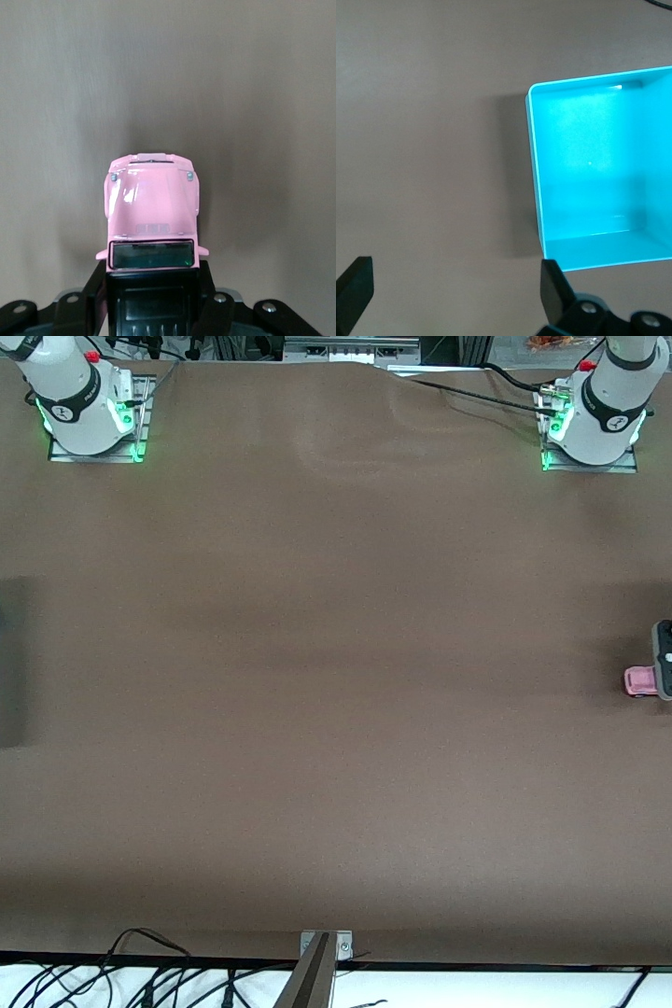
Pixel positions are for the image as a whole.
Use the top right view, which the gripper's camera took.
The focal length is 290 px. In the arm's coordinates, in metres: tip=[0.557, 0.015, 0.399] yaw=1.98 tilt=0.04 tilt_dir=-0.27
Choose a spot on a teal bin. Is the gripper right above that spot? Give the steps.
Teal bin: at (535, 181)
Spot straight below the gripper: (475, 159)
Error right in the picture ≈ 0.111 m
Error up in the picture ≈ -0.036 m
Picture right, in the arm's axes = (cos(yaw), sin(yaw)) = (cos(1.98), sin(1.98)) = (-0.398, 0.917)
Picture up, in the arm's axes = (-sin(yaw), cos(yaw)) = (-0.917, -0.398)
Move = error right * picture right + error up * picture up = 0.111 * (-0.398, 0.917) + (-0.036) * (-0.917, -0.398) = (-0.011, 0.116) m
Goal = tip + move = (0.557, 0.015) + (-0.011, 0.116) = (0.546, 0.131) m
Distance to move = sqrt((-0.011)^2 + 0.116^2) = 0.117 m
Lined up (within 0.02 m)? 0.117 >= 0.02, so no
